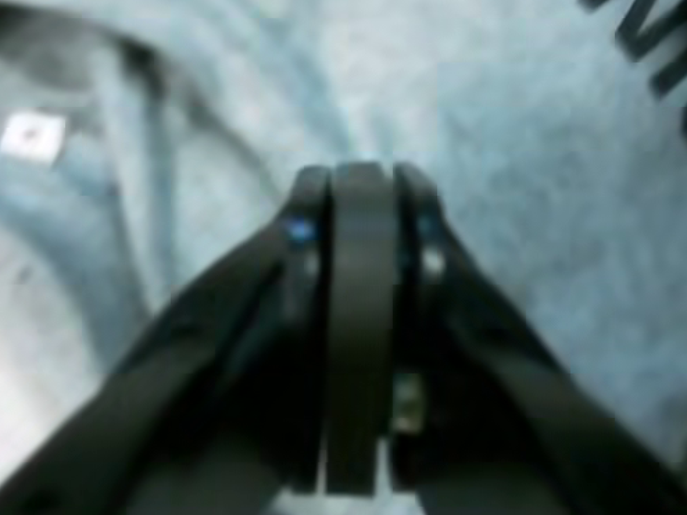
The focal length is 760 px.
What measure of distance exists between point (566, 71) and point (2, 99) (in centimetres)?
16.4

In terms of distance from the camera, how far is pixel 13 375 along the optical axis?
20.8cm

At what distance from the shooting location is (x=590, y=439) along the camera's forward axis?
0.069 metres

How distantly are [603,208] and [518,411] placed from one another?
6.22 inches

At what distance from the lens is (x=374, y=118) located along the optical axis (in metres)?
0.217

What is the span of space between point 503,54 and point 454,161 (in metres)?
0.037

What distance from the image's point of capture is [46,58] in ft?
0.711

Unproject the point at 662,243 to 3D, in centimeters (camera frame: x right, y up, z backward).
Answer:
(9.3, 0.4, -21.7)

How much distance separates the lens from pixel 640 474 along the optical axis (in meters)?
0.066

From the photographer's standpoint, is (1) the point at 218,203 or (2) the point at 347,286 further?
(1) the point at 218,203

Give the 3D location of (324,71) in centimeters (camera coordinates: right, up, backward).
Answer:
(-0.5, 5.4, -21.8)

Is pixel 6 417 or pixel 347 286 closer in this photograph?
pixel 347 286

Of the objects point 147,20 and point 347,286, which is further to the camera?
point 147,20

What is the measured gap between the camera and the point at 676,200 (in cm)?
21.9

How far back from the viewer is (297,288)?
9.6cm

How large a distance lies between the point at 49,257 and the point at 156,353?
5.13 inches

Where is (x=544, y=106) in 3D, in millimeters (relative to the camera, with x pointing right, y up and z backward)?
(60, 45, -222)

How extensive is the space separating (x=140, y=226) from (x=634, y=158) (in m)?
0.143

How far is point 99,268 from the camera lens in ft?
0.672

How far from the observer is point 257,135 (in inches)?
8.16

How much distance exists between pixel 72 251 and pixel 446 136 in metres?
0.108
